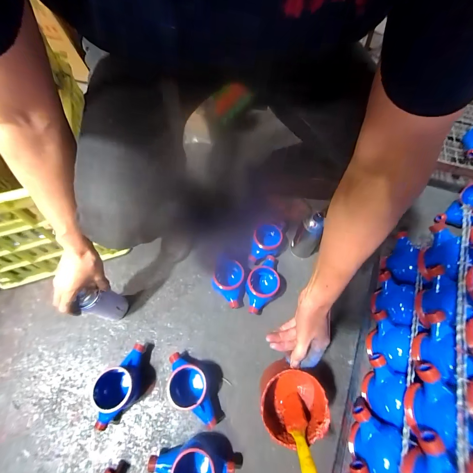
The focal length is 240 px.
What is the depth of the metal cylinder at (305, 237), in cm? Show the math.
Edges: (320, 211), (299, 258)
Actual span ~ 13.8 cm
Span in pixels = sqrt((320 - 299)**2 + (258 - 211)**2) = 51 px
Depth = focal length * actual span / span in pixels = 240 * 13.8 / 51 = 64.9 cm
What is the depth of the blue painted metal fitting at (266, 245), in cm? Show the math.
Edges: (261, 224), (261, 260)
Actual span ~ 10.5 cm
Span in pixels = 260 - 224 = 36 px
Depth = focal length * actual span / span in pixels = 240 * 10.5 / 36 = 70.0 cm
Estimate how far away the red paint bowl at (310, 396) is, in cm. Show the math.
Edges: (284, 359), (285, 447)
Actual span ~ 15.4 cm
Span in pixels = sqrt((285 - 284)**2 + (447 - 359)**2) = 88 px
Depth = focal length * actual span / span in pixels = 240 * 15.4 / 88 = 42.0 cm
